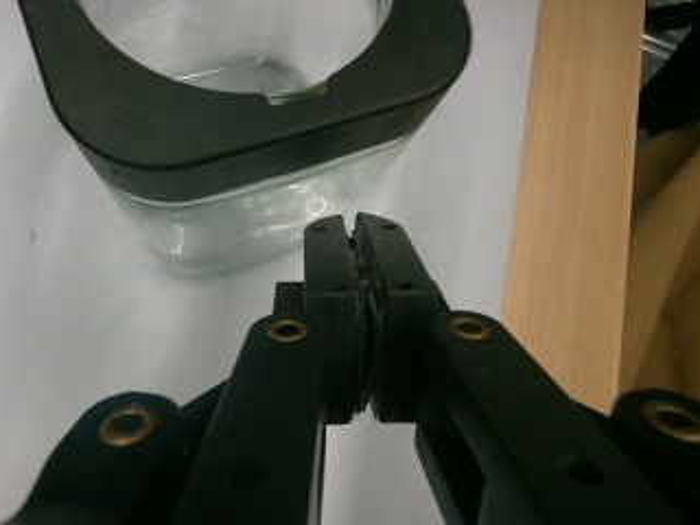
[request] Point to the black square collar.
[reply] (213, 121)
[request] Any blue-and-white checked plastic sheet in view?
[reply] No
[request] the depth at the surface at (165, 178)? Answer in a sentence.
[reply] Measured from the camera, the surface at (165, 178) is 7.0 cm away.
